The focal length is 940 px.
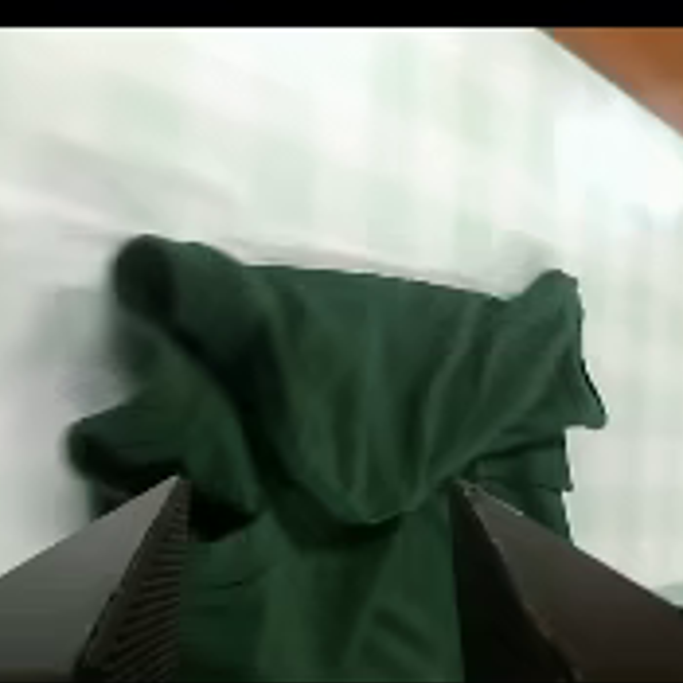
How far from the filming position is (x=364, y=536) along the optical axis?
44.8cm

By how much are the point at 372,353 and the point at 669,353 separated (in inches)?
15.17

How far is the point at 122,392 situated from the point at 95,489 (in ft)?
0.13

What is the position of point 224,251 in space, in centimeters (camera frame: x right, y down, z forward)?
(-5.0, -3.8, 39.8)

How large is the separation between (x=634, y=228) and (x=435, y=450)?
305 mm

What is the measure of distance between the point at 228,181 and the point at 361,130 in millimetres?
94

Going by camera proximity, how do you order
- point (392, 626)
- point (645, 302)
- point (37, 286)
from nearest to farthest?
point (37, 286)
point (392, 626)
point (645, 302)

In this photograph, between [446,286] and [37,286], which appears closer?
[37,286]

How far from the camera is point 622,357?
680mm

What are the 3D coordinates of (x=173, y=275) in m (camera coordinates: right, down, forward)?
(-0.064, -0.025, 0.360)

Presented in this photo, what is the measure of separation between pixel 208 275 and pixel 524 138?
284 mm

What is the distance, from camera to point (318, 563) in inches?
16.88

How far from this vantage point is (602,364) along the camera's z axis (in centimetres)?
65.7

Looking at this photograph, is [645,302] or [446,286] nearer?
[446,286]

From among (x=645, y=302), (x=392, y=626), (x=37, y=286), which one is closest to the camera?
(x=37, y=286)

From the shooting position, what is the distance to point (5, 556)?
1.055 feet

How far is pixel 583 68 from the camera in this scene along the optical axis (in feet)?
2.09

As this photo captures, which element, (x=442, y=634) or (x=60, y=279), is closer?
(x=60, y=279)

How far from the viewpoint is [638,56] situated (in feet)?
2.10

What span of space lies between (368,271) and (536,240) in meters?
0.17

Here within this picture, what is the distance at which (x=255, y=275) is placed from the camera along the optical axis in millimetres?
394

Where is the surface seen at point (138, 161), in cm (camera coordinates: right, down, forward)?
(-7.9, -7.0, 36.6)

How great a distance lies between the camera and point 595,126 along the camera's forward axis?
64.8 centimetres
